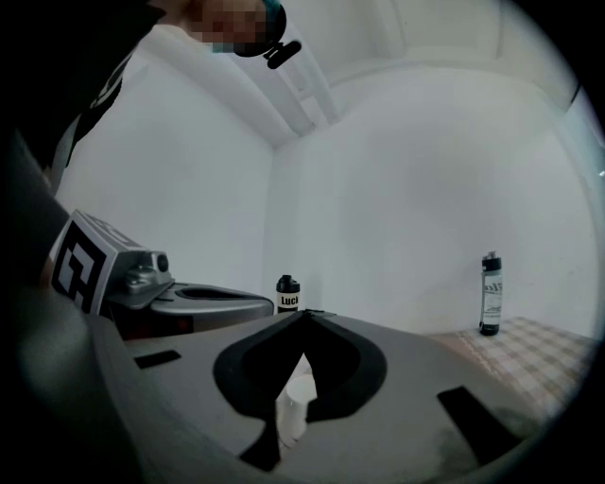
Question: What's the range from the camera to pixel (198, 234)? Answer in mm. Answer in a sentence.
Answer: It's 504mm away.

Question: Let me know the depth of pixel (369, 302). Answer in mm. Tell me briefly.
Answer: Approximately 479mm.

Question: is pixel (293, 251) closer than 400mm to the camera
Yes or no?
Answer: no

